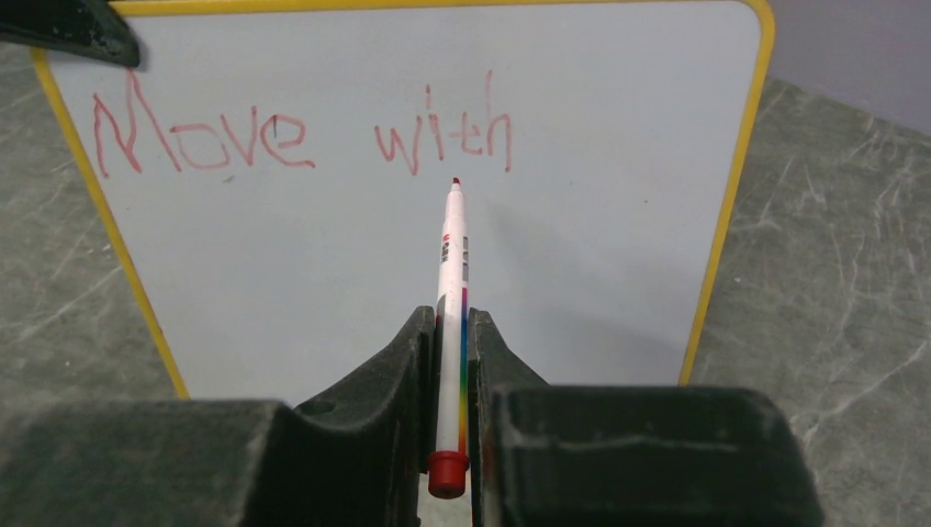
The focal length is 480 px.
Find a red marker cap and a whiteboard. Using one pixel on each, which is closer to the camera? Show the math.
Red marker cap: at (447, 461), depth ≈ 10.9 cm
Whiteboard: at (576, 104), depth ≈ 24.1 cm
Depths: 10.9 < 24.1
Closer: red marker cap
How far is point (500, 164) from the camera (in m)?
0.253
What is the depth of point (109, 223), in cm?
25.7
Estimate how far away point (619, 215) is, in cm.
27.1
